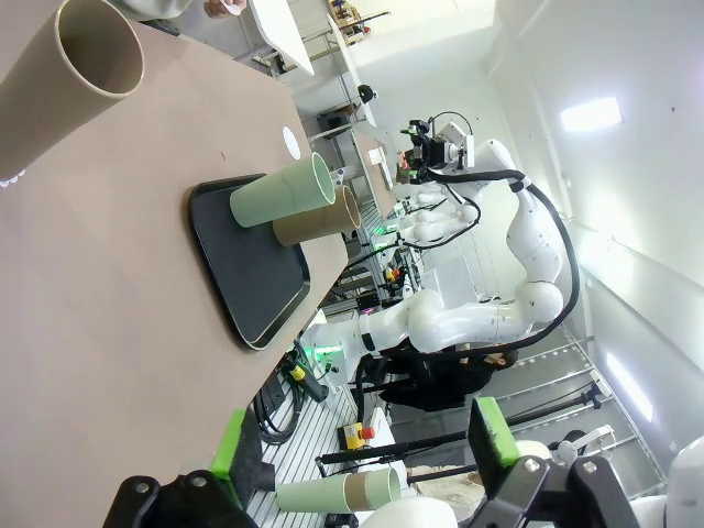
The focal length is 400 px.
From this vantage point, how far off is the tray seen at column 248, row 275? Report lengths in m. 0.63
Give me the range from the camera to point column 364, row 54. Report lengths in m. 3.70
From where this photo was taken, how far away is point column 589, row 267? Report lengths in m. 3.51
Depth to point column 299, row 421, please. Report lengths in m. 0.94
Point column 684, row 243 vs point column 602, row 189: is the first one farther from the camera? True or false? False
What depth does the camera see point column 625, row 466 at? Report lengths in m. 2.27
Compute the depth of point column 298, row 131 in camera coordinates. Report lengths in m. 1.11
